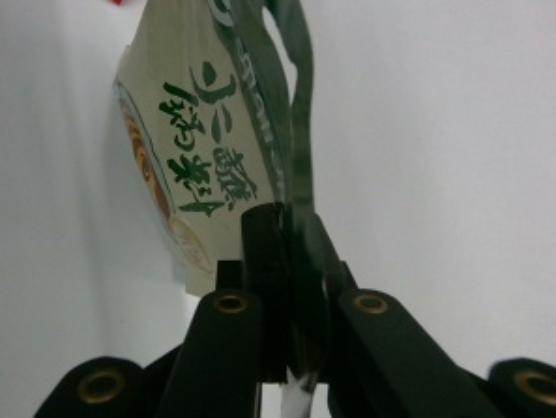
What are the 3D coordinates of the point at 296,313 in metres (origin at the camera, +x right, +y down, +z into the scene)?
(0.004, 0.021, 0.083)

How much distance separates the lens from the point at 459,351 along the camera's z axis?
0.27 metres

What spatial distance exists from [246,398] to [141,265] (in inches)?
6.44

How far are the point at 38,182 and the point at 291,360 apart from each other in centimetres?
16.5

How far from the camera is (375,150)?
261 mm

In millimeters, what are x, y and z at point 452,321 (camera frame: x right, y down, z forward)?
(109, 71, 266)

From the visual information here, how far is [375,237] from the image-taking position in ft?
0.83

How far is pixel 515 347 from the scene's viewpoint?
28.1 centimetres

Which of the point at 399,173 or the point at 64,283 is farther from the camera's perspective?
the point at 399,173

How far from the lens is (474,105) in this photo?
296 millimetres

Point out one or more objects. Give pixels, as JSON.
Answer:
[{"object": "packet", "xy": [197, 128]}]

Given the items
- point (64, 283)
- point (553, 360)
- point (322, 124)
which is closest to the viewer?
point (64, 283)

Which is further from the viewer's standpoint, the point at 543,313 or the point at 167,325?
the point at 543,313

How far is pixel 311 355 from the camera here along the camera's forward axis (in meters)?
0.08

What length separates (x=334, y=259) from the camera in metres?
0.09

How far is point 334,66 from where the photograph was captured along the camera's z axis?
0.26 m

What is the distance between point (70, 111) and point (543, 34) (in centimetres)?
34.6

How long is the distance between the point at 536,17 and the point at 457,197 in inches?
6.59
